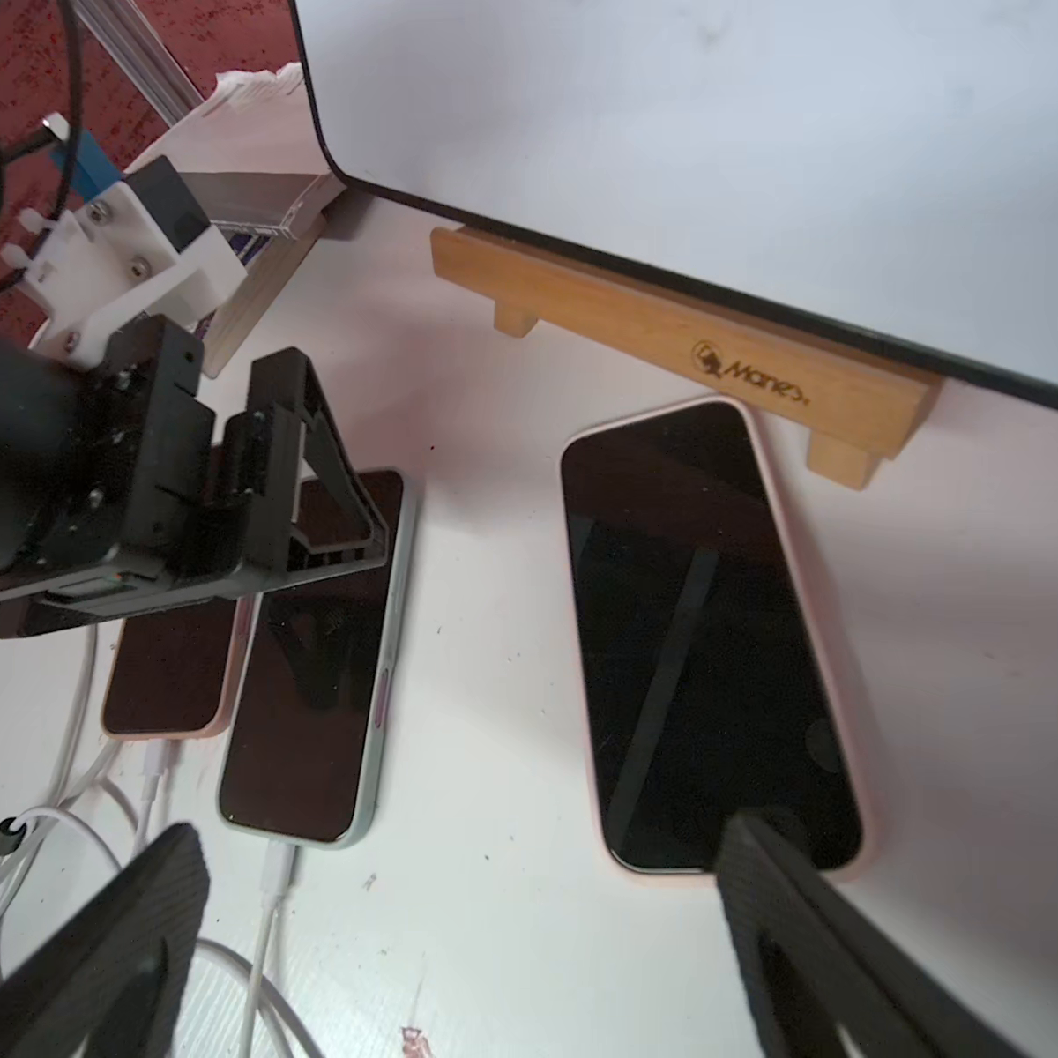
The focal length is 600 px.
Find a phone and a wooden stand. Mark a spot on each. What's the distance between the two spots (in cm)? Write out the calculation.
Phone: at (302, 758), depth ≈ 24.0 cm
Wooden stand: at (831, 387), depth ≈ 15.8 cm
Offset in the image plane ≈ 20.3 cm
Depth offset = 24.0 - 15.8 = 8.2 cm
Total distance = sqrt(offset in the image plane^2 + depth offset^2) = sqrt(20.3^2 + 8.2^2) = 21.9 cm
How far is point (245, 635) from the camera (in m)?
0.285
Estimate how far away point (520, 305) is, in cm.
22.8
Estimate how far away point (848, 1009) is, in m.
0.066
